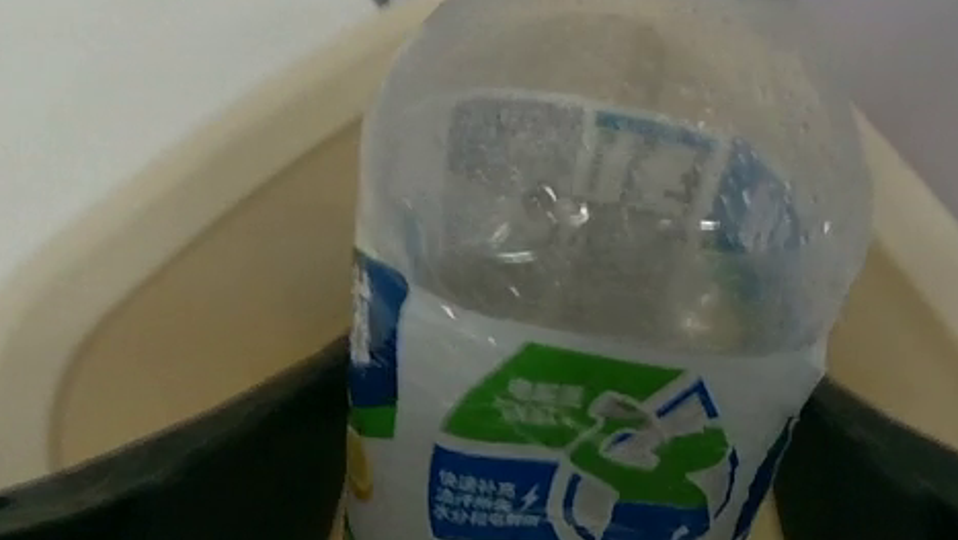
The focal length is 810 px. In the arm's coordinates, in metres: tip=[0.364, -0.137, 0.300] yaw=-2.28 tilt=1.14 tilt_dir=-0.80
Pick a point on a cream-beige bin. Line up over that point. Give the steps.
Cream-beige bin: at (161, 187)
Going straight down, the gripper lands at: (556, 366)
Offset right in the picture ≈ -0.077 m
Offset up in the picture ≈ 0.035 m
Picture right, in the arm's axes = (cos(yaw), sin(yaw)) = (cos(-2.28), sin(-2.28)) = (-0.651, -0.759)
Picture up, in the arm's axes = (-sin(yaw), cos(yaw)) = (0.759, -0.651)
Move = offset right × picture right + offset up × picture up = -0.077 × (-0.651, -0.759) + 0.035 × (0.759, -0.651) = (0.077, 0.036) m
Target = tip + move = (0.364, -0.137) + (0.077, 0.036) = (0.441, -0.101) m
Length of the move = √(0.077² + 0.036²) = 0.085 m
Lined up before the move (within 0.02 m)? 0.085 ≥ 0.02, so no
